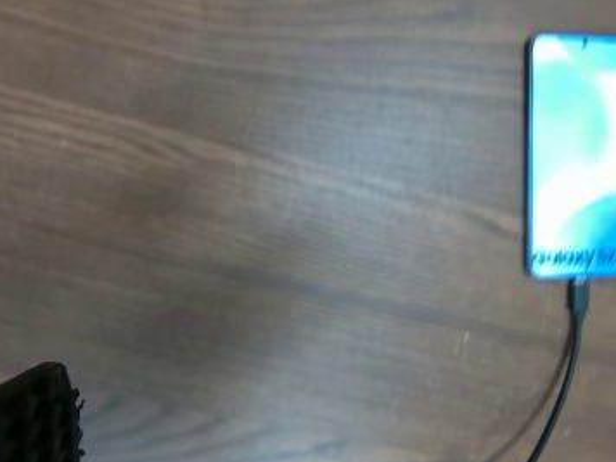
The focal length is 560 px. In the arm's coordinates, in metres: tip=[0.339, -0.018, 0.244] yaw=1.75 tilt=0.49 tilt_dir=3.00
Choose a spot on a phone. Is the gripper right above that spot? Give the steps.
Phone: at (582, 64)
Going straight down, the gripper lands at: (277, 255)
Gap right in the image ≈ 0.194 m
Gap up in the image ≈ 0.122 m
Image right, in the arm's axes = (cos(yaw), sin(yaw)) = (cos(1.75), sin(1.75)) = (-0.178, 0.984)
Image up, in the arm's axes = (-sin(yaw), cos(yaw)) = (-0.984, -0.178)
Move = gap right × image right + gap up × image up = 0.194 × (-0.178, 0.984) + 0.122 × (-0.984, -0.178) = (-0.155, 0.169) m
Target = tip + move = (0.339, -0.018) + (-0.155, 0.169) = (0.184, 0.151) m
Length of the move = √((-0.155)² + 0.169²) = 0.229 m
Lined up (within 0.02 m)? 0.229 ≥ 0.02, so no
